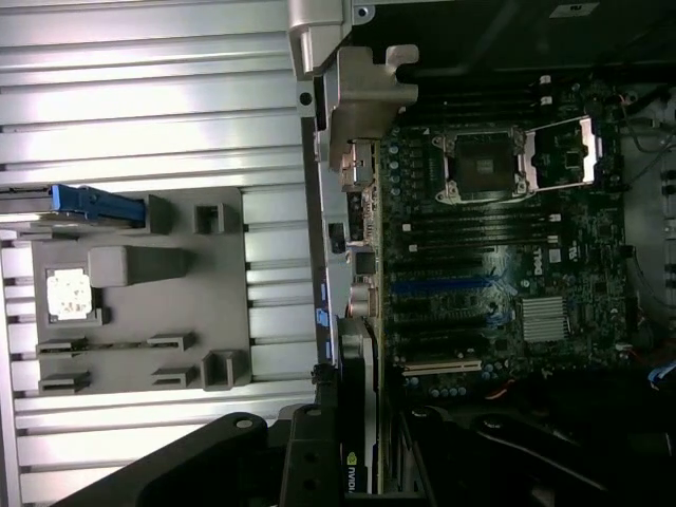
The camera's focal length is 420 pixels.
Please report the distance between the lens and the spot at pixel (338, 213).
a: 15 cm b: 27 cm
b: 27 cm
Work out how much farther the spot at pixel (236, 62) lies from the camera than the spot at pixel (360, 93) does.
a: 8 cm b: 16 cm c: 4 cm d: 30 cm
d: 30 cm
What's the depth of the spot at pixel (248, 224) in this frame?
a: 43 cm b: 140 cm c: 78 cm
a: 43 cm
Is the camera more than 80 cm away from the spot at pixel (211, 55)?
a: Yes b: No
b: No
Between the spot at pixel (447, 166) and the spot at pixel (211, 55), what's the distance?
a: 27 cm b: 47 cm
a: 27 cm
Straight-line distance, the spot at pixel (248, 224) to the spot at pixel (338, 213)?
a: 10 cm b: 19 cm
b: 19 cm
